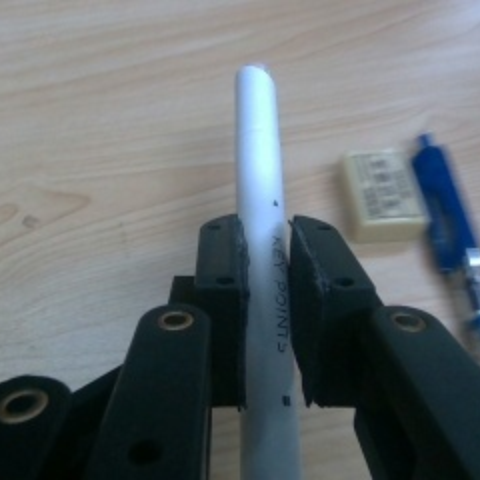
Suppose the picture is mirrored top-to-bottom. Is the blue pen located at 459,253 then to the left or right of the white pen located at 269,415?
right
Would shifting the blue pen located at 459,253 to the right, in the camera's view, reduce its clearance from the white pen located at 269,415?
no
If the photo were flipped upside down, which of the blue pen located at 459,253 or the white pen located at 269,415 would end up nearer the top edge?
the white pen
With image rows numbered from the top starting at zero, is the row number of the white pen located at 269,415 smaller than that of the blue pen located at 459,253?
no
